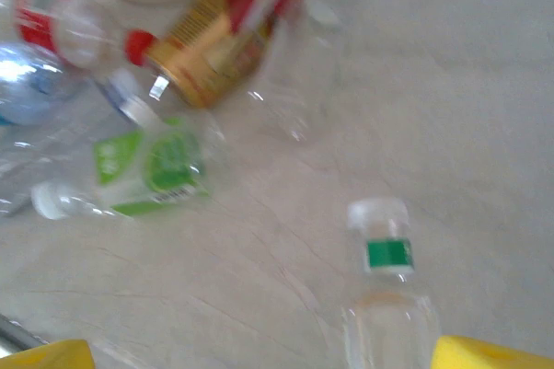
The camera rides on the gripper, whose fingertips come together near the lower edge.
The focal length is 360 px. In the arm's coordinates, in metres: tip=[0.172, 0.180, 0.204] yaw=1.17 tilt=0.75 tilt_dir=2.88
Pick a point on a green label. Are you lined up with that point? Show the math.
Green label: at (389, 251)
Where the gripper would land if it went straight down: (294, 335)
Gap right in the picture ≈ 0.067 m
Gap up in the picture ≈ 0.053 m
Picture right, in the arm's axes = (cos(yaw), sin(yaw)) = (cos(1.17), sin(1.17)) = (0.390, 0.921)
Picture up, in the arm's axes = (-sin(yaw), cos(yaw)) = (-0.921, 0.390)
Move = gap right × picture right + gap up × picture up = 0.067 × (0.390, 0.921) + 0.053 × (-0.921, 0.390) = (-0.023, 0.082) m
Target = tip + move = (0.172, 0.180) + (-0.023, 0.082) = (0.149, 0.262) m
Length of the move = √((-0.023)² + 0.082²) = 0.085 m
Lined up (within 0.02 m)? 0.085 ≥ 0.02, so no
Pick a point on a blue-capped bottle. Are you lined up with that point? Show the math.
Blue-capped bottle: at (17, 81)
Where the gripper would land if it went straight down: (294, 335)
Gap right in the picture ≈ -0.228 m
Gap up in the picture ≈ 0.213 m
Picture right, in the arm's axes = (cos(yaw), sin(yaw)) = (cos(1.17), sin(1.17)) = (0.390, 0.921)
Picture up, in the arm's axes = (-sin(yaw), cos(yaw)) = (-0.921, 0.390)
Move = gap right × picture right + gap up × picture up = -0.228 × (0.390, 0.921) + 0.213 × (-0.921, 0.390) = (-0.285, -0.127) m
Target = tip + move = (0.172, 0.180) + (-0.285, -0.127) = (-0.113, 0.053) m
Length of the move = √((-0.285)² + (-0.127)²) = 0.312 m
Lined up (within 0.02 m)? 0.312 ≥ 0.02, so no
